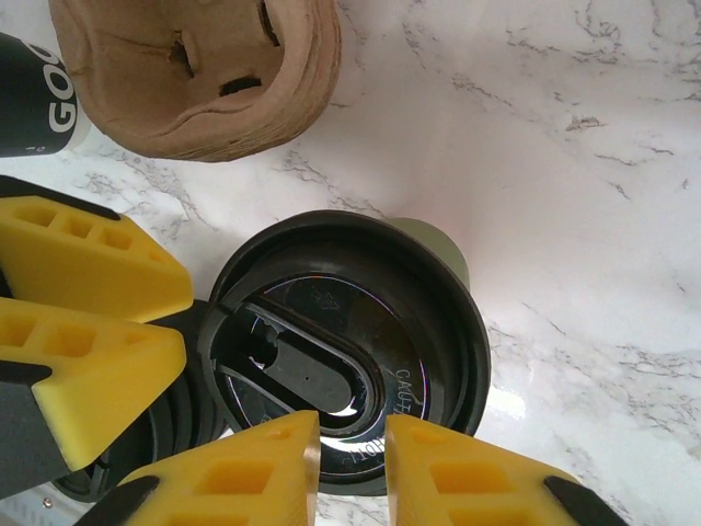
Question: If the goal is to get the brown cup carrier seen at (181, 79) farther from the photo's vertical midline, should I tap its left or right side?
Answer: right

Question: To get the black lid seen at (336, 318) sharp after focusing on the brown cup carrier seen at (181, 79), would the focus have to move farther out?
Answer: no

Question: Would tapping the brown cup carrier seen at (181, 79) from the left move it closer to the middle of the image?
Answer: yes

